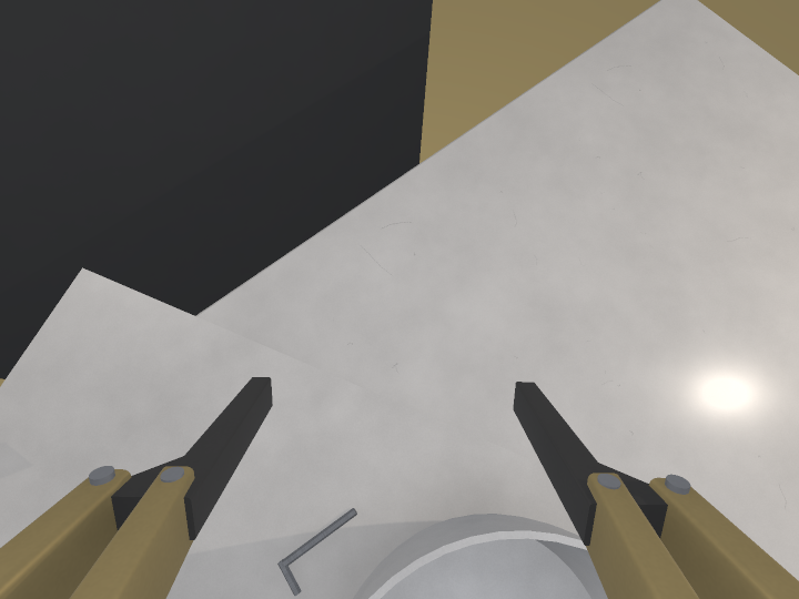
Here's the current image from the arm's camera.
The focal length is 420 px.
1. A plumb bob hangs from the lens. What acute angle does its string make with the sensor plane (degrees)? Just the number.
73
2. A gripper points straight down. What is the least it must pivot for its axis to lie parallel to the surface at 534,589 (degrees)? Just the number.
90
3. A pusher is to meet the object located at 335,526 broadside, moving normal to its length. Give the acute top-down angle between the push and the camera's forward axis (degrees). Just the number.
34
